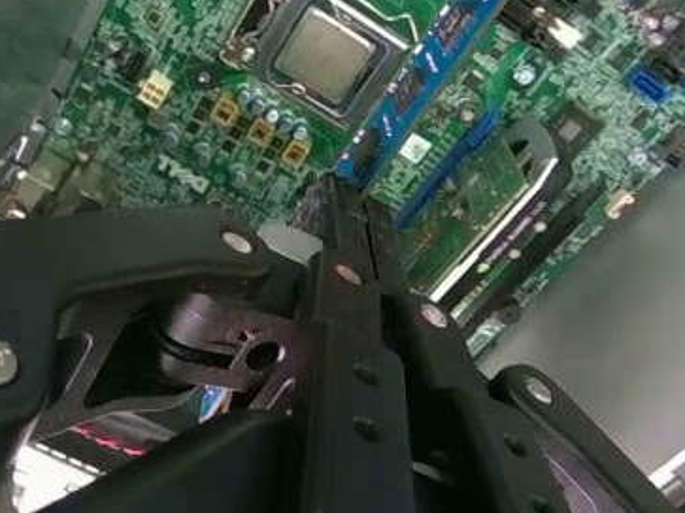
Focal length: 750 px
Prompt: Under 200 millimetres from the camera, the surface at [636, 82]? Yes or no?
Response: No

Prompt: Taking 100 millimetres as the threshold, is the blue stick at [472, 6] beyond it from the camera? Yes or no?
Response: Yes

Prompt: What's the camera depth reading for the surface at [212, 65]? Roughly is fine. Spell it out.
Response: Three hundred twenty-one millimetres

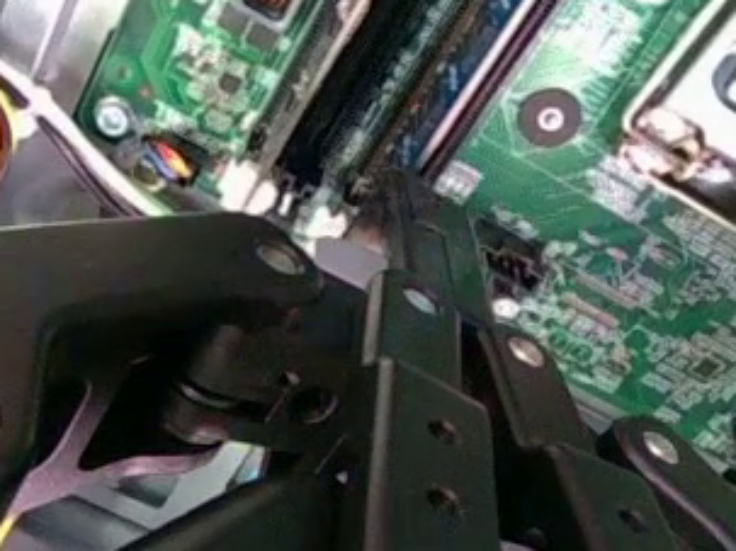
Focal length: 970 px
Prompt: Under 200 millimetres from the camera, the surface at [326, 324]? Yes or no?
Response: Yes

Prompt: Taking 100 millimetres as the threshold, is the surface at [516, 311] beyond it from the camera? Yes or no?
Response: Yes

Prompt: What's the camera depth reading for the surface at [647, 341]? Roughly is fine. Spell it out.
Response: Two hundred fourteen millimetres

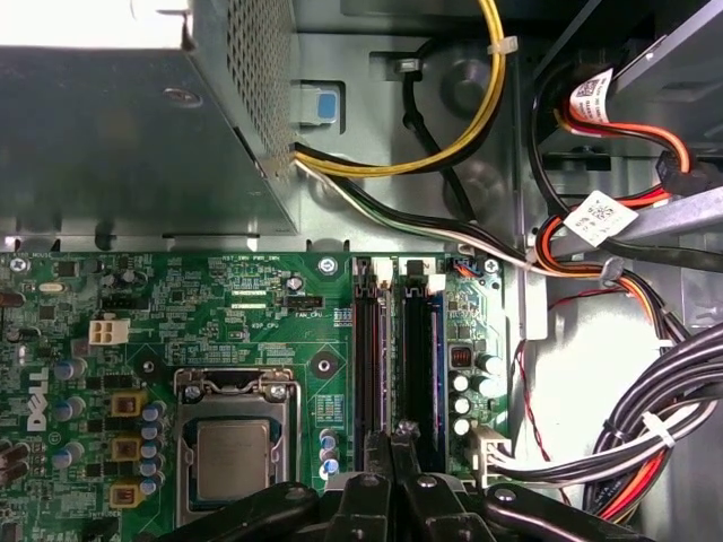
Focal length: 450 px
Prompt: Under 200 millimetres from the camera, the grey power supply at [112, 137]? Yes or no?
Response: Yes

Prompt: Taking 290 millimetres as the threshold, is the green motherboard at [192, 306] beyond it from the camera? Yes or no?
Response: No

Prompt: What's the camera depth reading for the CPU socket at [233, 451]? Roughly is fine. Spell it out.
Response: One hundred eighty-six millimetres

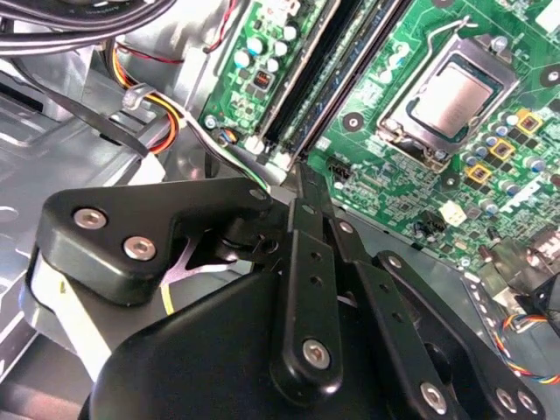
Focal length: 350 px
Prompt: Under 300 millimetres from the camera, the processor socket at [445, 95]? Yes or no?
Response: Yes

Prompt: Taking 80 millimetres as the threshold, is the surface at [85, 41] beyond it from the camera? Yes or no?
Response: Yes

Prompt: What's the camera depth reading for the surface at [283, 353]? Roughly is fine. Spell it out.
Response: Sixty-two millimetres

